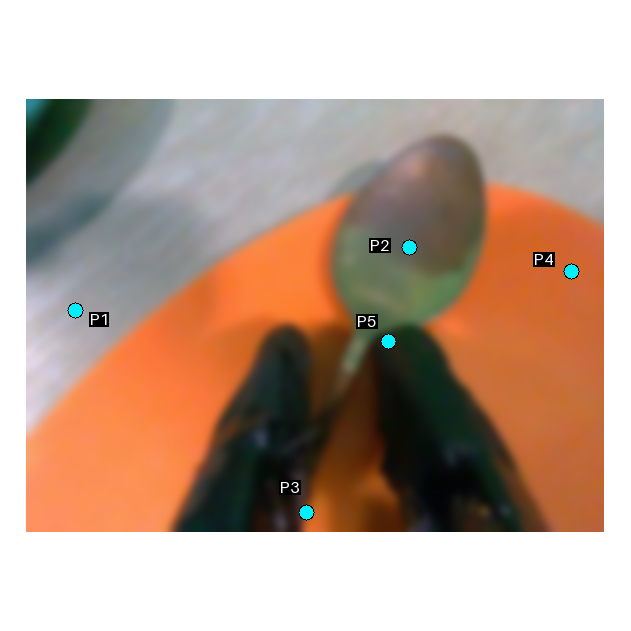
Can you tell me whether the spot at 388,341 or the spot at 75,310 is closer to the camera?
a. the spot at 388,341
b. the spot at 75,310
a

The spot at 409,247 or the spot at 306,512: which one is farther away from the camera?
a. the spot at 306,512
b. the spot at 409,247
b

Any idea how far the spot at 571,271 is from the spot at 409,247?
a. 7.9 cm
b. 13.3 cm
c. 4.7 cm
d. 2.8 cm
c

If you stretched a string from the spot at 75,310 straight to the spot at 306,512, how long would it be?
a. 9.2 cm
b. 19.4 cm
a

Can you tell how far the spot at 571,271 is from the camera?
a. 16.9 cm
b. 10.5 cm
b

